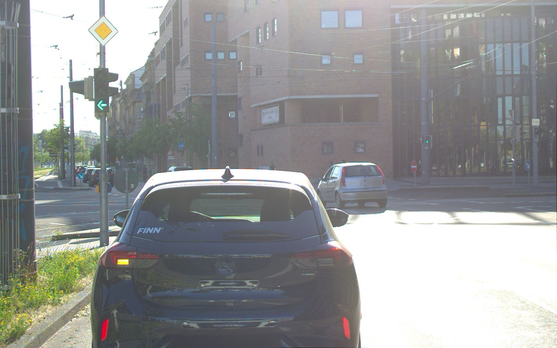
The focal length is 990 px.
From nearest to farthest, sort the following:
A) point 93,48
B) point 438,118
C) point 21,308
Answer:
1. point 21,308
2. point 93,48
3. point 438,118

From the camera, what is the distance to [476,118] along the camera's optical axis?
7908cm

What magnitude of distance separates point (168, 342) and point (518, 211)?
81.4 feet

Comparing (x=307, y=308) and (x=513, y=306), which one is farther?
(x=513, y=306)

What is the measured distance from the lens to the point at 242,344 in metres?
5.75

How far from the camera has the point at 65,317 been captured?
9.05m

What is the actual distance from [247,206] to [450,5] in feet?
231

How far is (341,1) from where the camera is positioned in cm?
7453

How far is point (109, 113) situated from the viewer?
707 inches

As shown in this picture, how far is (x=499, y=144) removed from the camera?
71858 mm

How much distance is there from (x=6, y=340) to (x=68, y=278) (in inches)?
128

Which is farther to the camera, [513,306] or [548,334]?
[513,306]

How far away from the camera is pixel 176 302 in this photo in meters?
5.73

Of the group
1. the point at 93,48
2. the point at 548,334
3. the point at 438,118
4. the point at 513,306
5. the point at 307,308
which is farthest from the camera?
the point at 438,118

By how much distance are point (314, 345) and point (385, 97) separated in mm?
71033

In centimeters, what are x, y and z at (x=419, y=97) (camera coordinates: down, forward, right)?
(-548, 7442, 1070)

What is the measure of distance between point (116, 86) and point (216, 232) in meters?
11.7

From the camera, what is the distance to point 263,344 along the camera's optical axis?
18.8 ft

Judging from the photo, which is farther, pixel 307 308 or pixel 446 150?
pixel 446 150

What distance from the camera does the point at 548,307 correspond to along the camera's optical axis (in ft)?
33.9

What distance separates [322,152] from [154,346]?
227 ft

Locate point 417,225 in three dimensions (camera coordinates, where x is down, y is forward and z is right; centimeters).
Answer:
(130, 2370, 337)

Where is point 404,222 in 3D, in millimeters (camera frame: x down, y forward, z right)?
(1292, 24987, 3210)
